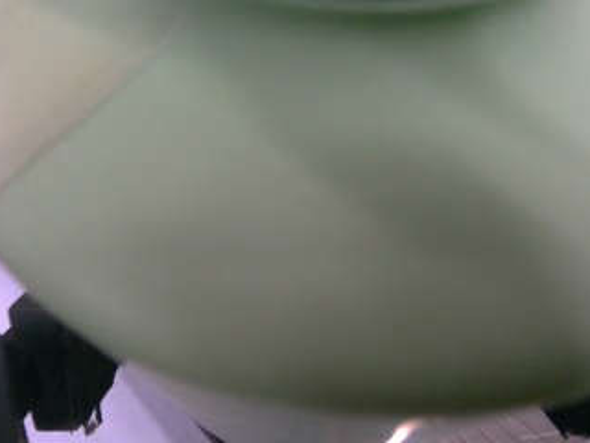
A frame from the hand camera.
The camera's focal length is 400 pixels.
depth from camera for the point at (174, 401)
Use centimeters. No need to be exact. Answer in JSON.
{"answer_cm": 21}
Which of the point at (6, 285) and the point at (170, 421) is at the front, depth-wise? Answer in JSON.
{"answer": "point at (170, 421)"}
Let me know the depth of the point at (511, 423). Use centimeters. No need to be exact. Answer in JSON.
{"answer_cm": 22}
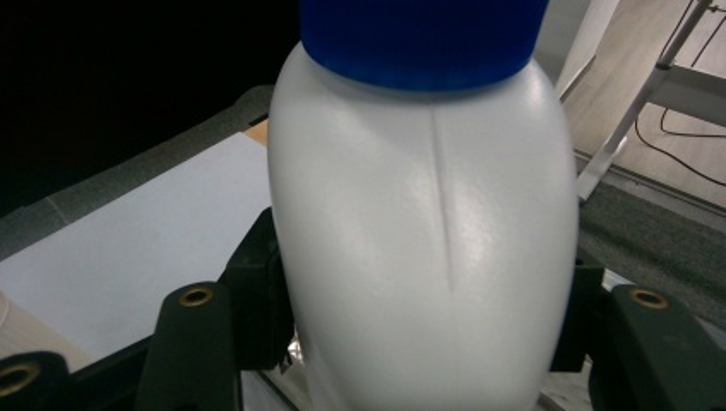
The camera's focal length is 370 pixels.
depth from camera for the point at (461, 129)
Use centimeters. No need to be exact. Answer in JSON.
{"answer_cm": 7}
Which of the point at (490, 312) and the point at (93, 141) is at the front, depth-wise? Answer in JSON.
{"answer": "point at (490, 312)"}
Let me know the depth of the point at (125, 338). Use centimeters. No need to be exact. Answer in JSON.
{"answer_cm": 33}
